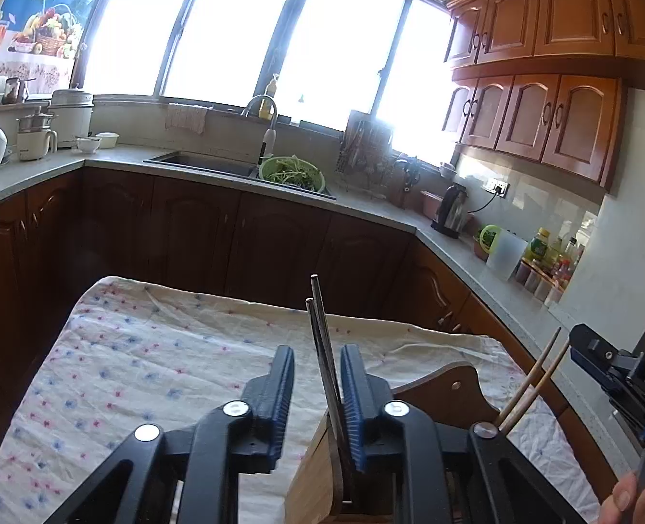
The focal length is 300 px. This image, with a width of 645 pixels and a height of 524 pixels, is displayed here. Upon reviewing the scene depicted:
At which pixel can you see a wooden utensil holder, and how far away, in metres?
[323,496], 0.119 metres

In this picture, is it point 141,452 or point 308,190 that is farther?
point 308,190

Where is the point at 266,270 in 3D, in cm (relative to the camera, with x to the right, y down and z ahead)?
(-22.6, 3.3, 119.1)

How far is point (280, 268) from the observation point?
1197 mm

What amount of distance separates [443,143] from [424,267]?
114.8 cm

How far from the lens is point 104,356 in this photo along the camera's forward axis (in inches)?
10.51

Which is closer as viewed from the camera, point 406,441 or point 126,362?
point 406,441

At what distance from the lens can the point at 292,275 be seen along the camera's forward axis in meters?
1.22

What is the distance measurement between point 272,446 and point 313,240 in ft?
3.62

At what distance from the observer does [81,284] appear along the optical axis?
41.69 inches

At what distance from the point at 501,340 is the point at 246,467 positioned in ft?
2.49

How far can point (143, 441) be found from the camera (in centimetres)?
5.7

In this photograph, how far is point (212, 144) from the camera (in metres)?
1.42

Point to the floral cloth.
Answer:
(136, 371)

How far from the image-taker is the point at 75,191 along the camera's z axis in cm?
85.8

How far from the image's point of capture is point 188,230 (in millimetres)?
1070

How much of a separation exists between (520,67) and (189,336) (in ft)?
4.90

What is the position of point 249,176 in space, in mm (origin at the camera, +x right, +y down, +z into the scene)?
(-326, -391, 1280)
